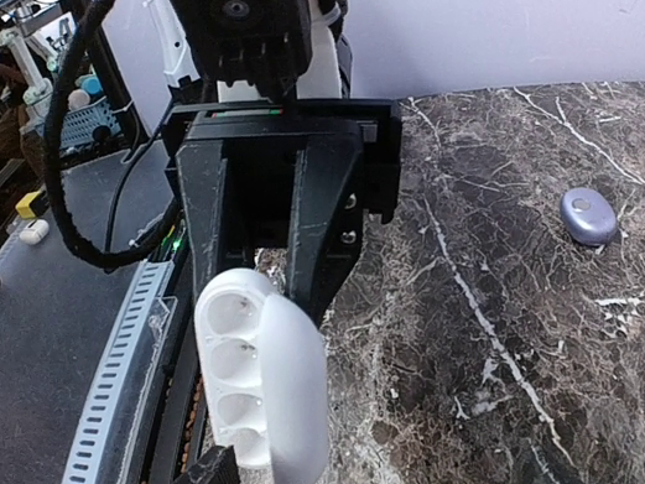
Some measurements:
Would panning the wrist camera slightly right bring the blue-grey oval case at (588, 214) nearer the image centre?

yes

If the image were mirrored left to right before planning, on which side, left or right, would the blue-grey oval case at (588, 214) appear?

left

